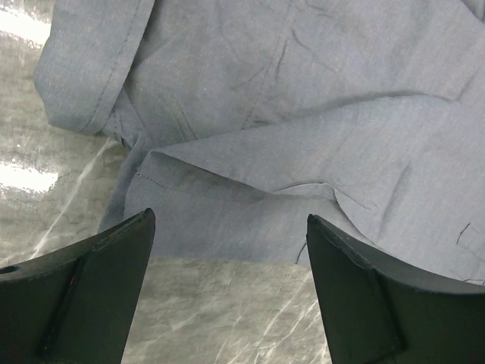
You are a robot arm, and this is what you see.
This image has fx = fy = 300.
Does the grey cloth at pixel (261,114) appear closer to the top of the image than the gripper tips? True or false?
True
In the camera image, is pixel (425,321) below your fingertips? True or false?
True
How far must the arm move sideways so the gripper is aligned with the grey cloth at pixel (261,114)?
Right by 1.9 cm
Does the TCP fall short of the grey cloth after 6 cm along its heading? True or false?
True
